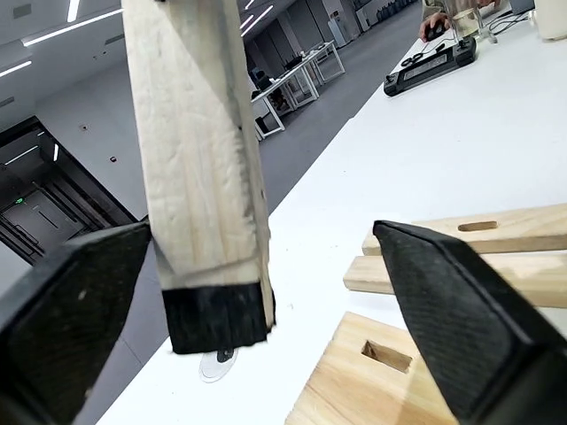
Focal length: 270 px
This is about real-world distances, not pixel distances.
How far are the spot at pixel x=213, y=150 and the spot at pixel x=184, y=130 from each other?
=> approximately 0.5 inches
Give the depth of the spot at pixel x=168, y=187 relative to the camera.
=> approximately 3.6 inches
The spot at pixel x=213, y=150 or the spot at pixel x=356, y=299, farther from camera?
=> the spot at pixel x=356, y=299
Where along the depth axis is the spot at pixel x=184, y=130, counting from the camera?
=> approximately 3.6 inches
